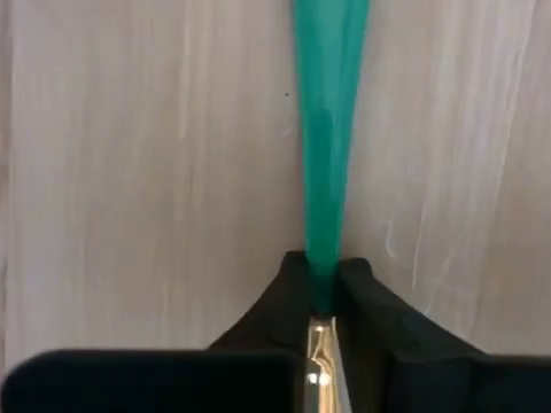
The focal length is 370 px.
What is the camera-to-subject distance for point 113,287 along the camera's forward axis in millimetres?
108

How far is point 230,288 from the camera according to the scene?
0.11 m

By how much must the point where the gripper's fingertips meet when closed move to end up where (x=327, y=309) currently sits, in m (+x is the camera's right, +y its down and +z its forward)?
(0.001, 0.009, -0.009)

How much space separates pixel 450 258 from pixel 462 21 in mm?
62

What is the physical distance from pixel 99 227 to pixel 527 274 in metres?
0.12

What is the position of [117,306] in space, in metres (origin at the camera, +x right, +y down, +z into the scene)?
(-0.046, 0.030, 0.109)

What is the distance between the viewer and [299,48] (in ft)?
0.30

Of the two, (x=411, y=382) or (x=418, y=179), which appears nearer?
(x=411, y=382)

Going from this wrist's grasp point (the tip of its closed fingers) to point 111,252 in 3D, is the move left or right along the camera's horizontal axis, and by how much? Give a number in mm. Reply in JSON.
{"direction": "left", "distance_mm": 60}

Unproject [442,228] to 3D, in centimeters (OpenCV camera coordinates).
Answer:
(4.6, 0.6, 9.9)

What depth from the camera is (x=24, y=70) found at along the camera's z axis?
3.89 inches

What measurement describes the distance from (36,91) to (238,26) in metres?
0.06

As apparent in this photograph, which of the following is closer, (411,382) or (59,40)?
(411,382)

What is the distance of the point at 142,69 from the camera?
0.10 meters

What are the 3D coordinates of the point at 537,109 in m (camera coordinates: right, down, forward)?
(0.068, -0.025, 0.093)

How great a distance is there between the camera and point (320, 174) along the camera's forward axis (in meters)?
0.10

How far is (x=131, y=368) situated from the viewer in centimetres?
3.4

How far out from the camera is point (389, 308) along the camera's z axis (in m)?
0.07

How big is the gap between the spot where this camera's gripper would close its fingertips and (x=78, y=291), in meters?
0.07

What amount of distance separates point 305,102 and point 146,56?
0.04 meters

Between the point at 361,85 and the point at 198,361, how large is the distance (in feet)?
0.26

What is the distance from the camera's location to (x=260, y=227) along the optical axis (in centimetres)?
10.3

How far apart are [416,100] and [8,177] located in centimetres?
11.3
